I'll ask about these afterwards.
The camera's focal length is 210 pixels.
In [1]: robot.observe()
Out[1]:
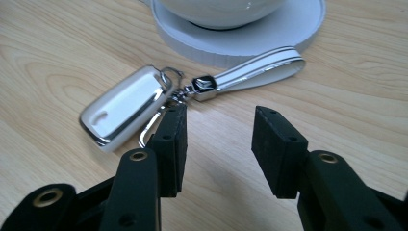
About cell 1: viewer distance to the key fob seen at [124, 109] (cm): 14
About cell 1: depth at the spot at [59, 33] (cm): 21
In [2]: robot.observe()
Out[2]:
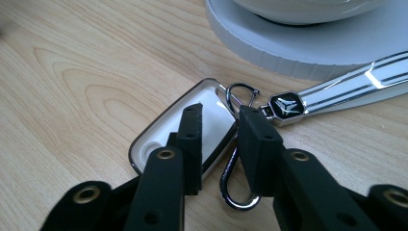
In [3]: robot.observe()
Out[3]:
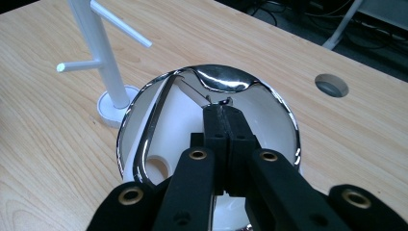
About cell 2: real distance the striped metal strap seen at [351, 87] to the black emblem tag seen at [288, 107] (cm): 3
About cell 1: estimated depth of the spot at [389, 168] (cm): 13
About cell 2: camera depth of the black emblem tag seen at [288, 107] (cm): 11
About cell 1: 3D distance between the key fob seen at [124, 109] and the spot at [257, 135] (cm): 9
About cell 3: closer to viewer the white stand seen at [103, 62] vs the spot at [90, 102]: white stand seen at [103, 62]
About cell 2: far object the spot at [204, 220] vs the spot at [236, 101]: spot at [236, 101]
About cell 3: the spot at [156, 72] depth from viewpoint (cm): 31
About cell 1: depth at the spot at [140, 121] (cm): 14
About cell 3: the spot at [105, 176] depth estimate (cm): 22
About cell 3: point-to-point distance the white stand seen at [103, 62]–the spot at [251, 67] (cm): 22
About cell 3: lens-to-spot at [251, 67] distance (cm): 33
